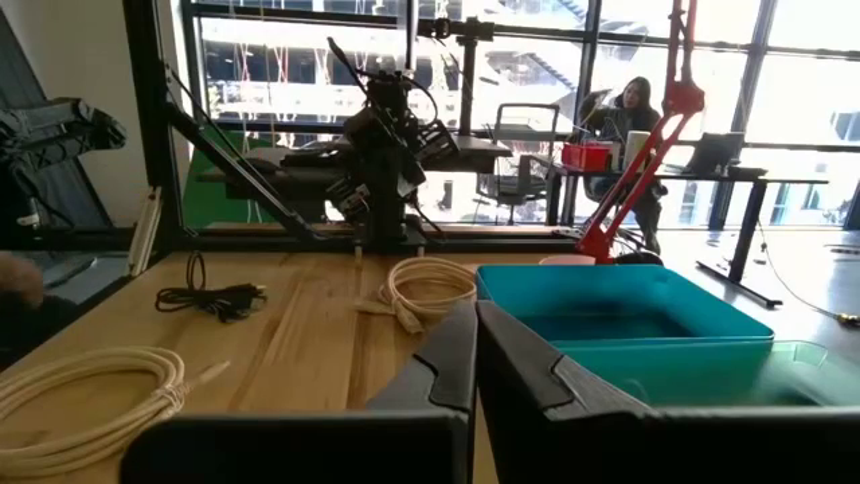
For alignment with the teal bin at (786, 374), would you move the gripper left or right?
right
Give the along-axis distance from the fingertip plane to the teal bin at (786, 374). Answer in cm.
approx. 24 cm
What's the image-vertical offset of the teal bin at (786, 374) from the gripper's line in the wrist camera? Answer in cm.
20 cm down
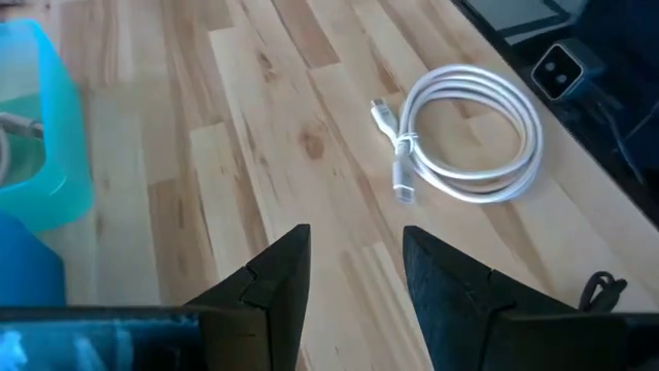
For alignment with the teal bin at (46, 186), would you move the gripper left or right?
left
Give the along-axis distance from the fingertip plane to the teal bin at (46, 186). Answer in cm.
approx. 12 cm
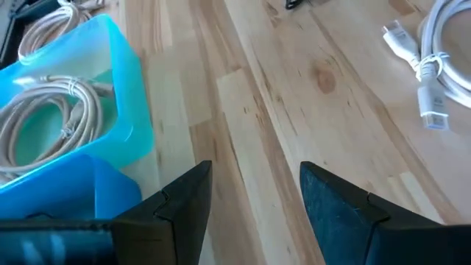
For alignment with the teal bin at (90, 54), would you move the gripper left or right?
left
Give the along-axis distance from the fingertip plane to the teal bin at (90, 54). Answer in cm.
approx. 25 cm
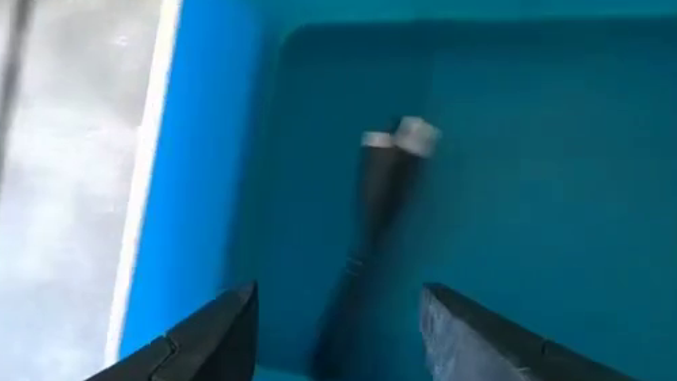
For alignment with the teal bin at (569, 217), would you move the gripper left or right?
right
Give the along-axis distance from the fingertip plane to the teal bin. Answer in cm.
approx. 6 cm
